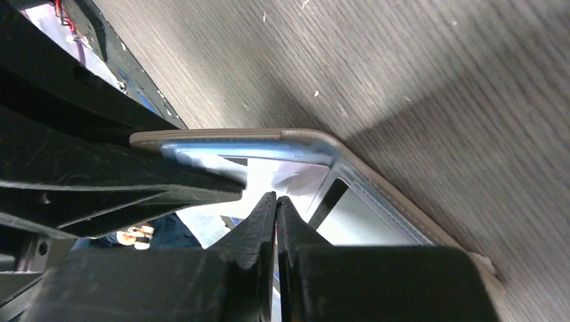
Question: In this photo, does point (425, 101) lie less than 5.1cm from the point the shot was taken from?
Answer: No

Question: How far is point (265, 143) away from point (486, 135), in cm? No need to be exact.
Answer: About 7cm.

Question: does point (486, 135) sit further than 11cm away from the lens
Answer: No

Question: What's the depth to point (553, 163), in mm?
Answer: It's 66mm away.

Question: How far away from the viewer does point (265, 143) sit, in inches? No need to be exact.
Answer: Roughly 5in.

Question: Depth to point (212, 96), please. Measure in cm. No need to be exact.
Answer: Somewhere near 19cm.

